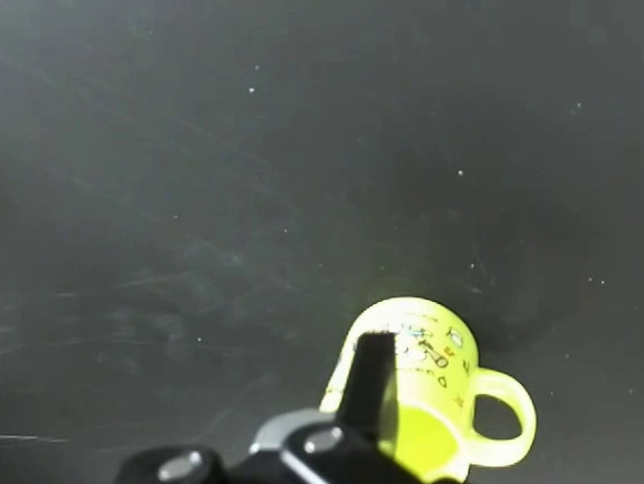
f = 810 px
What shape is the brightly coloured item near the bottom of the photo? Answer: It is roughly a cylinder with a rounded loop on one side.
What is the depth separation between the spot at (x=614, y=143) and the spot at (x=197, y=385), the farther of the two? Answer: 146 mm
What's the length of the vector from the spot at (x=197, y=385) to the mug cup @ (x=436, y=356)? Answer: 191 mm
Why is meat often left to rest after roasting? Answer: Resting lets the juices settle so that less runs out when the meat is cut.
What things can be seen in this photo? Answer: A yellow-green mug with small printed drawings and part of a black gripper are seen over a dark surface.
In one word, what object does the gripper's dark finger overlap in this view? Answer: Mug
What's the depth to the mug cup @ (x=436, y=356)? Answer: 444 mm
